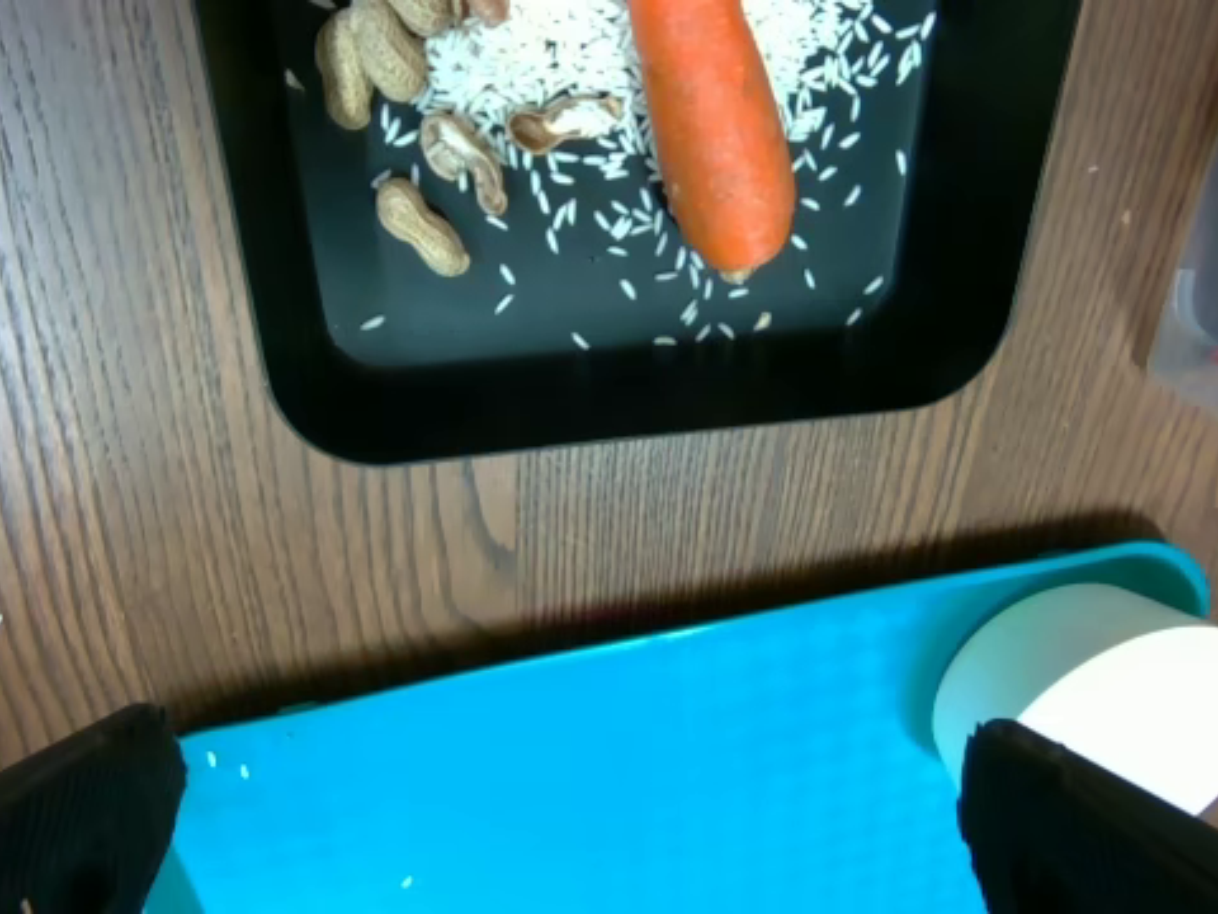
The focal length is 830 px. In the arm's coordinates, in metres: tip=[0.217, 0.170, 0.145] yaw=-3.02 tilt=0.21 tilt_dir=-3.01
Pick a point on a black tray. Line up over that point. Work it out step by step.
Black tray: pixel (465, 382)
Where the gripper would land: (457, 345)
Gap right in the picture: about 0.001 m
Gap up in the picture: about -0.009 m
Picture right, in the arm's axes = (cos(yaw), sin(yaw)) = (cos(-3.02), sin(-3.02)) = (-0.993, -0.121)
Picture up, in the arm's axes = (-sin(yaw), cos(yaw)) = (0.121, -0.993)
Move = gap right * picture right + gap up * picture up = 0.001 * (-0.993, -0.121) + (-0.009) * (0.121, -0.993) = (-0.002, 0.009) m
New position = tip + move = (0.217, 0.170) + (-0.002, 0.009) = (0.215, 0.179) m
Distance to move = sqrt((-0.002)^2 + 0.009^2) = 0.009 m
Lined up to begin with (within 0.02 m)? 0.009 < 0.02, so yes
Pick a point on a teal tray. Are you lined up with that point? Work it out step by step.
Teal tray: pixel (691, 770)
Where the gripper would land: (457, 345)
Gap right in the picture: about 0.082 m
Gap up in the picture: about -0.178 m
Picture right, in the arm's axes = (cos(yaw), sin(yaw)) = (cos(-3.02), sin(-3.02)) = (-0.993, -0.121)
Picture up, in the arm's axes = (-sin(yaw), cos(yaw)) = (0.121, -0.993)
Move = gap right * picture right + gap up * picture up = 0.082 * (-0.993, -0.121) + (-0.178) * (0.121, -0.993) = (-0.103, 0.167) m
New position = tip + move = (0.217, 0.170) + (-0.103, 0.167) = (0.114, 0.337) m
Distance to move = sqrt((-0.103)^2 + 0.167^2) = 0.196 m
Lined up (within 0.02 m)? 0.196 >= 0.02, so no
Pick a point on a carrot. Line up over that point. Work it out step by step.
Carrot: pixel (714, 112)
Where the gripper would land: (457, 345)
Gap right in the picture: about 0.058 m
Gap up in the picture: about 0.061 m
Picture right, in the arm's axes = (cos(yaw), sin(yaw)) = (cos(-3.02), sin(-3.02)) = (-0.993, -0.121)
Picture up, in the arm's axes = (-sin(yaw), cos(yaw)) = (0.121, -0.993)
Move = gap right * picture right + gap up * picture up = 0.058 * (-0.993, -0.121) + 0.061 * (0.121, -0.993) = (-0.050, -0.068) m
New position = tip + move = (0.217, 0.170) + (-0.050, -0.068) = (0.167, 0.102) m
Distance to move = sqrt((-0.050)^2 + (-0.068)^2) = 0.084 m
Lined up to begin with (within 0.02 m)? 0.084 >= 0.02, so no
